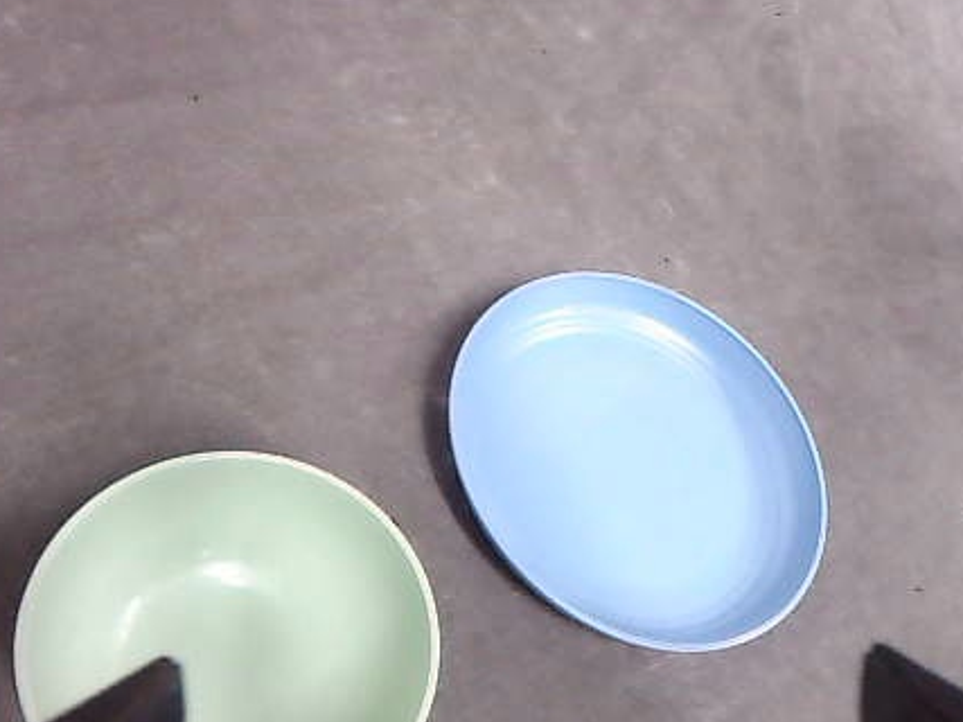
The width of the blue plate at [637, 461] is 200 millimetres.
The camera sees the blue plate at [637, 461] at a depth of 506 millimetres.
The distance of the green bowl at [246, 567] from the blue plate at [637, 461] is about 198 millimetres.
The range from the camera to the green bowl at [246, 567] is 402 millimetres.
